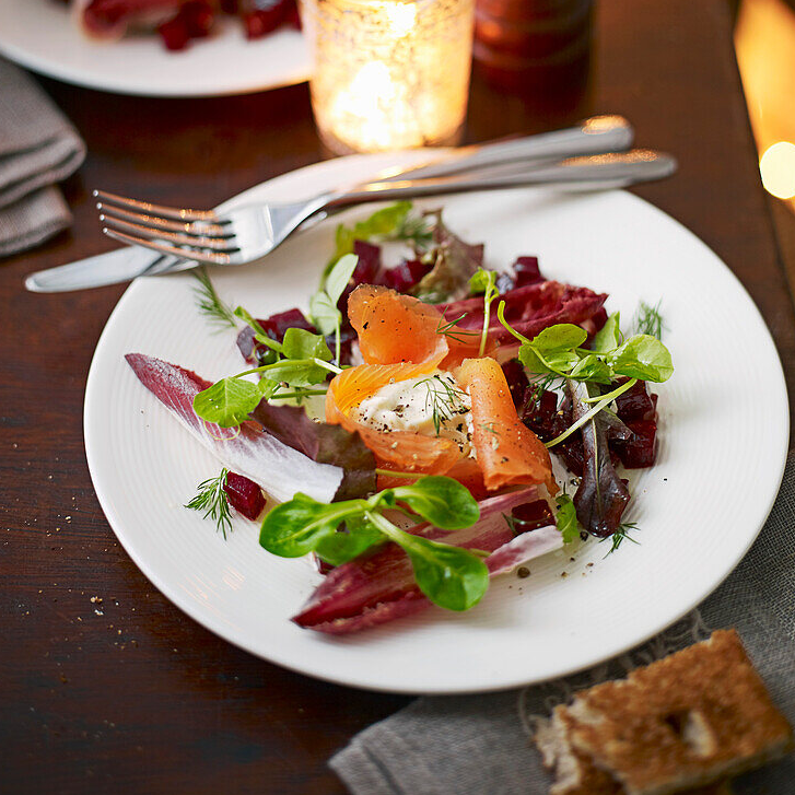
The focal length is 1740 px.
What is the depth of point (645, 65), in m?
0.734
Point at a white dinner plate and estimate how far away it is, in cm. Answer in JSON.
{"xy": [514, 611], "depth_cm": 51.5}
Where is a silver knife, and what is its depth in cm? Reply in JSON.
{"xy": [457, 159], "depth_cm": 64.0}
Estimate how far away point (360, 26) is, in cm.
63.5
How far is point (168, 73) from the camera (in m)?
0.694
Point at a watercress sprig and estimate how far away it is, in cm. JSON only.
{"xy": [374, 528], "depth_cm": 51.3}
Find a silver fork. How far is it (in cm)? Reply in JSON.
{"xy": [280, 222], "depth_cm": 61.8}
